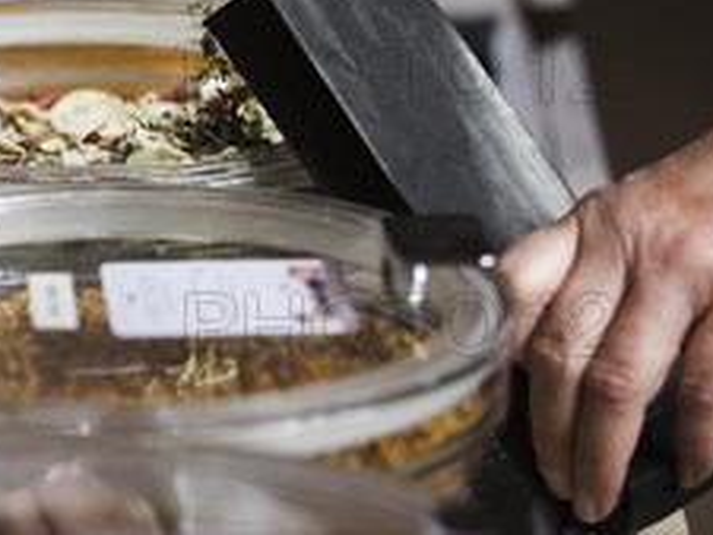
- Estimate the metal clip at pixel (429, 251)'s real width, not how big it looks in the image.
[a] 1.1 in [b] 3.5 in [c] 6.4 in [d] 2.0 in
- [a] 1.1 in
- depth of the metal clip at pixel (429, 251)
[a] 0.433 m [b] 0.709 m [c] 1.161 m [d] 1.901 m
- [c] 1.161 m
